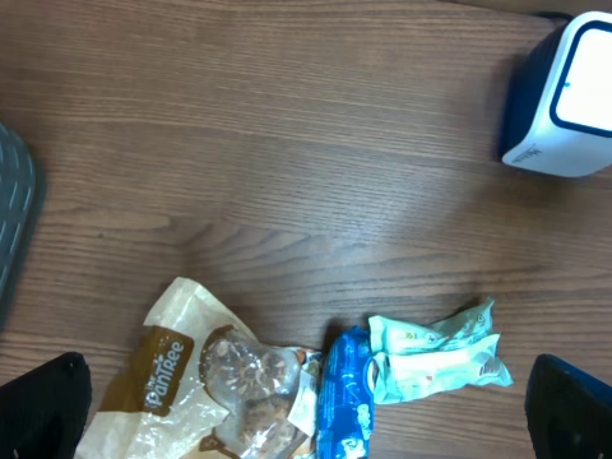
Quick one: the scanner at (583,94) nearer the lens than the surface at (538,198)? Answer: yes
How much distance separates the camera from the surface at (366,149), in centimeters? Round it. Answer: 41 cm.
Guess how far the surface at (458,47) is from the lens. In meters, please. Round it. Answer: Roughly 0.42 m from the viewpoint.
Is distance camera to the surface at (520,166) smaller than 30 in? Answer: yes
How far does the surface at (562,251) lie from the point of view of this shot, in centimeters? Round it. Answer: About 41 cm from the camera.
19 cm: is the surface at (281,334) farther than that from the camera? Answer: yes
